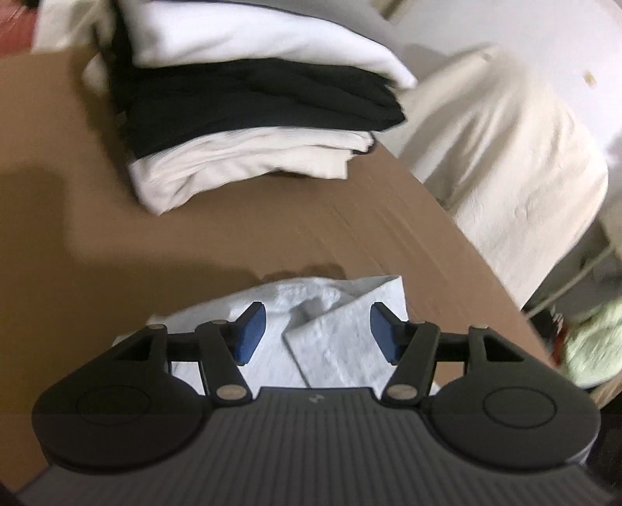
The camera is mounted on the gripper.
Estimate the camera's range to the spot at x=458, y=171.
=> 82.2cm.
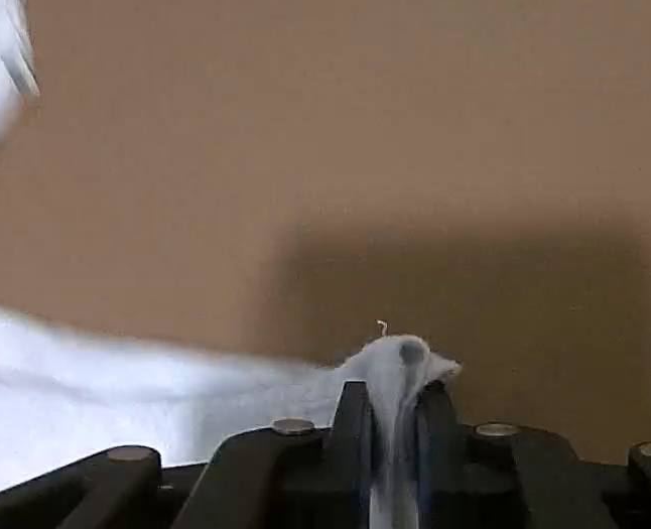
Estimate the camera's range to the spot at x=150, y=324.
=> 22.6cm.
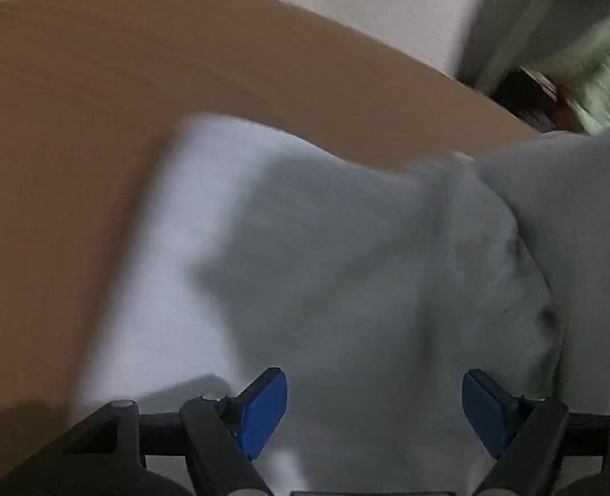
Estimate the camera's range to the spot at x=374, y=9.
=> 81.0cm.
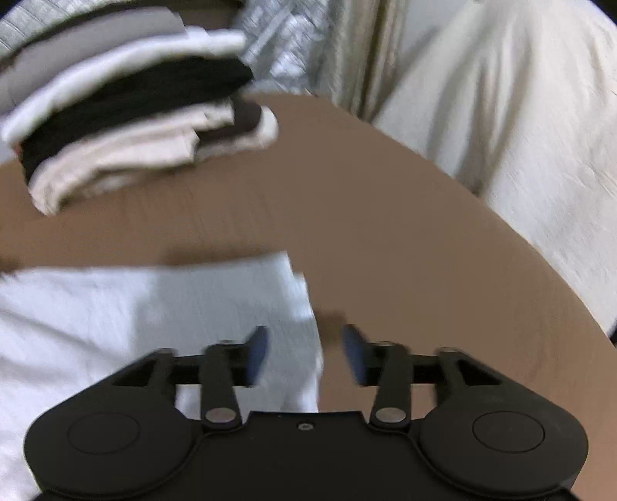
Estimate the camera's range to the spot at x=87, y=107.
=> 17.2cm.
